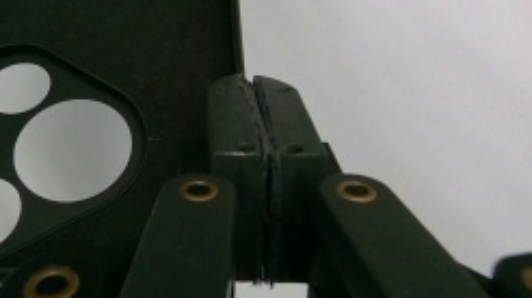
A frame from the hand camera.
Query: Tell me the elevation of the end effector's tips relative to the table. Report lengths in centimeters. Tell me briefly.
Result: The tips are 11.8 cm up.
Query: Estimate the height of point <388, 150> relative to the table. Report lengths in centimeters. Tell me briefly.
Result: It's 0.0 cm up.
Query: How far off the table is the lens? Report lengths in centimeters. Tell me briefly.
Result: The camera is at 22.1 cm.
